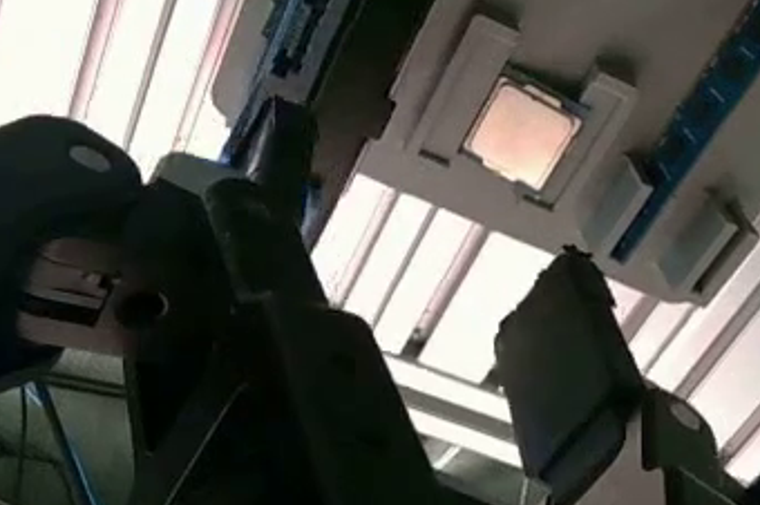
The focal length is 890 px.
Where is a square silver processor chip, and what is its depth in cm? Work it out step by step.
Pixel: (524, 132)
Opposite edges: (483, 111), (561, 155)
Size in pixels = √((561 - 483)² + (155 - 111)²) = 90 px
True size ≈ 3.2 cm
Depth = focal length · true size / size in pixels = 890 · 3.2 / 90 = 31.6 cm
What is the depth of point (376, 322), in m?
0.38
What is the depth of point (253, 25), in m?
0.30
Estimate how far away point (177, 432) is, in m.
0.10
